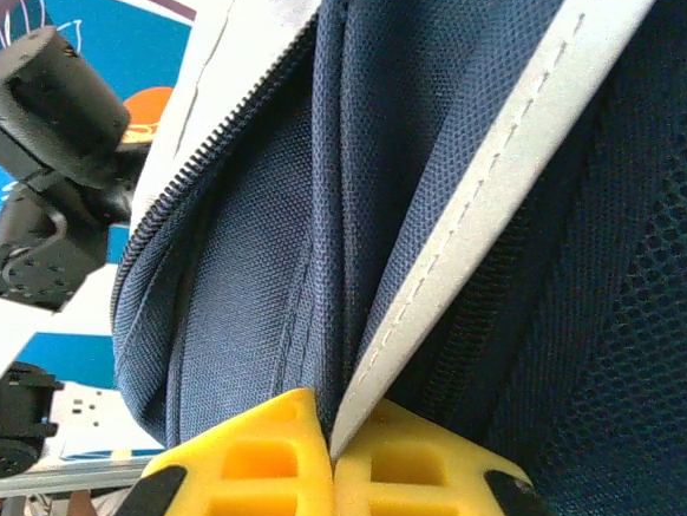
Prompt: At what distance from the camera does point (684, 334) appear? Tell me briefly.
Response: Relative to the camera, point (684, 334) sits at a depth of 8.4 centimeters.

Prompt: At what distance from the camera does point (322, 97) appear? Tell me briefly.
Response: Relative to the camera, point (322, 97) sits at a depth of 9.2 centimeters.

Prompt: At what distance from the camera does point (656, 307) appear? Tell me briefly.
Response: Relative to the camera, point (656, 307) sits at a depth of 8.5 centimeters.

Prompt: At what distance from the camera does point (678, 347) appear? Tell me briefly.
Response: Relative to the camera, point (678, 347) sits at a depth of 8.5 centimeters.

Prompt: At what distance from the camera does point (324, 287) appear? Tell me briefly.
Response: Relative to the camera, point (324, 287) sits at a depth of 8.9 centimeters.

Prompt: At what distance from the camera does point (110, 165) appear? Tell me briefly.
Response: Relative to the camera, point (110, 165) sits at a depth of 26.3 centimeters.

